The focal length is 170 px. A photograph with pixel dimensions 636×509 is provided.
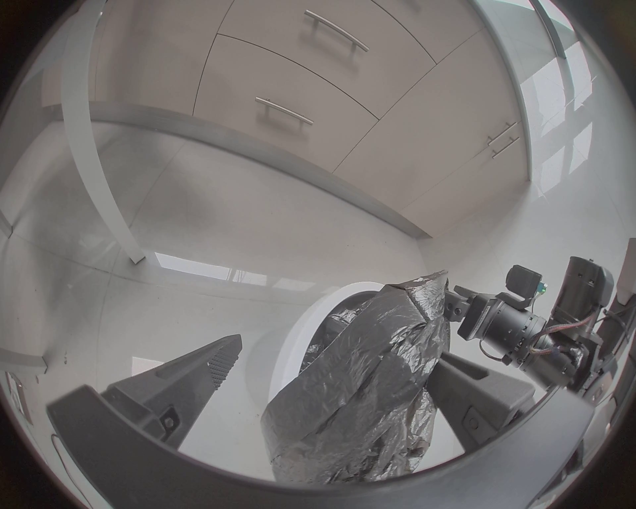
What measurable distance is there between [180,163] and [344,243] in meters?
0.568

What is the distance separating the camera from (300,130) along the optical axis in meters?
0.400

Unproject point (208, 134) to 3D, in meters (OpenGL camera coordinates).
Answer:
(-0.341, 0.379, -0.411)

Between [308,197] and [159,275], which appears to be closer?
[159,275]

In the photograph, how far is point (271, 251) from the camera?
1.371 feet

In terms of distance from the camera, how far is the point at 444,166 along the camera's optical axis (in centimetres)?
48.9

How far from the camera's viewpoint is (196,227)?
0.333 metres

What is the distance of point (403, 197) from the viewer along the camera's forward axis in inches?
25.17

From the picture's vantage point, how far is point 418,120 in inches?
14.13

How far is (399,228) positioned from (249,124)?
0.888m

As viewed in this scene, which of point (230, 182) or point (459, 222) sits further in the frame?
point (459, 222)

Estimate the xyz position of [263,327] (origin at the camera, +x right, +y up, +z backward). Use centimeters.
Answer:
(-10.9, -14.9, -32.8)

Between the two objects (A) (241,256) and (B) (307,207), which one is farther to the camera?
(B) (307,207)

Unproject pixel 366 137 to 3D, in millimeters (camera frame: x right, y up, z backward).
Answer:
(141, 337, -421)

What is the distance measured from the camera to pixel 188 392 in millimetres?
46

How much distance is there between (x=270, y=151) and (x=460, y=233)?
102.3cm

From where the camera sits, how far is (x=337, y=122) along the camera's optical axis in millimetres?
383

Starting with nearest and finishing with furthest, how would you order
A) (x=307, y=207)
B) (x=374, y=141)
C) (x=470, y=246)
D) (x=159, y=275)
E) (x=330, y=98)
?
(x=159, y=275)
(x=330, y=98)
(x=374, y=141)
(x=307, y=207)
(x=470, y=246)

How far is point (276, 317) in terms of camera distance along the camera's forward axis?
35.3 cm

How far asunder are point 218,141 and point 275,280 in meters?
0.480

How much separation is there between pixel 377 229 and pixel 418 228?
34.8 centimetres

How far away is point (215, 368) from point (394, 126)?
58.9 cm

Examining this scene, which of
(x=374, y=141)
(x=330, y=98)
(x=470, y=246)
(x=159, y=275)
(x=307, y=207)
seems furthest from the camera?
(x=470, y=246)
